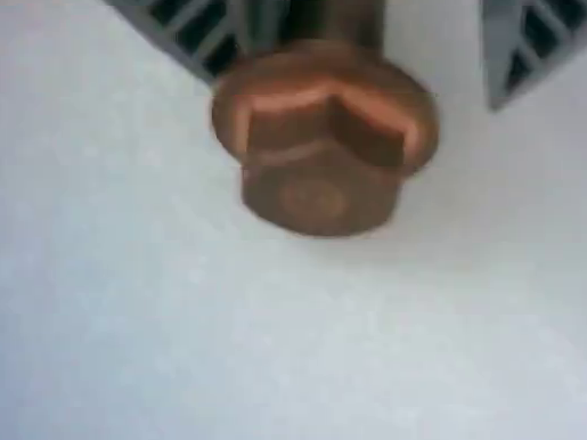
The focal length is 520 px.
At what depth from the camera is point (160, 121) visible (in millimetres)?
101

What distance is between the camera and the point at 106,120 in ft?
0.329

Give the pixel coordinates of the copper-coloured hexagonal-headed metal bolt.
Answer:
(326, 144)

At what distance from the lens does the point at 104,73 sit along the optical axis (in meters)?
0.095

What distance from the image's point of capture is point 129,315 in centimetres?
12.6

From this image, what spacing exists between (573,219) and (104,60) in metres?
0.104

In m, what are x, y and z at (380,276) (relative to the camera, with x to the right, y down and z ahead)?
(0.020, 0.013, 0.122)

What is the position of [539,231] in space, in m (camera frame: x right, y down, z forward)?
(0.055, 0.003, 0.117)

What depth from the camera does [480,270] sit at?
12.2 centimetres

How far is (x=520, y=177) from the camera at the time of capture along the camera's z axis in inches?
4.33

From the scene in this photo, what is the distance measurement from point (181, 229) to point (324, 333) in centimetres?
4.5

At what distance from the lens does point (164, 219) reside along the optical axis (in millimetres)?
112

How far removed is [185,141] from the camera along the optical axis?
10.3cm

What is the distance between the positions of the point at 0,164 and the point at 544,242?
0.118m

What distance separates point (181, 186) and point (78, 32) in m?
0.035
